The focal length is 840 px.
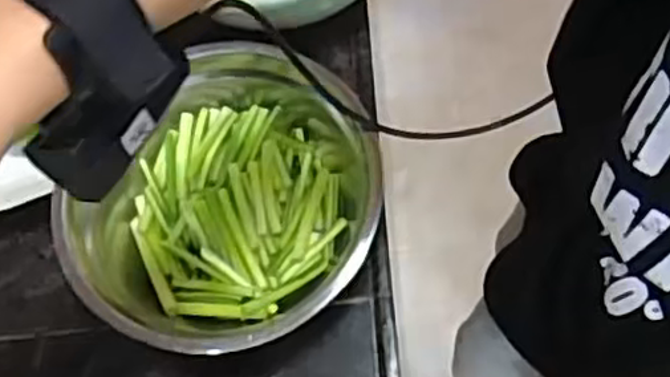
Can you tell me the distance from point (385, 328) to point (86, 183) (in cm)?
28.6

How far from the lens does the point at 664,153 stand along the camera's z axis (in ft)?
1.031

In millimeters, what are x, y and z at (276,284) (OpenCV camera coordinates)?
(-39, 65, 578)

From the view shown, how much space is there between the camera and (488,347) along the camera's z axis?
69.0 cm

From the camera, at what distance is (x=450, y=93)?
151.1cm

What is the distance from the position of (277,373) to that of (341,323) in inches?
2.12

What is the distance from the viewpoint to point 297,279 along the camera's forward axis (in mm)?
581

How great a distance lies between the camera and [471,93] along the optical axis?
59.61 inches

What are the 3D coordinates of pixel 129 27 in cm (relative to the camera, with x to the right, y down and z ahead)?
(-7.0, -5.6, 29.7)

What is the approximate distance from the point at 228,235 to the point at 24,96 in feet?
1.026

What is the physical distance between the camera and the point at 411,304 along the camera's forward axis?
4.332 feet

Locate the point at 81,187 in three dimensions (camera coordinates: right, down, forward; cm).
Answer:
(-10.0, 0.0, 34.5)

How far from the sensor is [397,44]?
144.7cm

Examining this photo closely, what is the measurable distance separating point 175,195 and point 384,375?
0.620ft

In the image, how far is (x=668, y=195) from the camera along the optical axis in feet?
1.078

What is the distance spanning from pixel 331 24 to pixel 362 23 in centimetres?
2.6

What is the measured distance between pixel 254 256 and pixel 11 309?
179mm

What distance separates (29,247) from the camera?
627mm
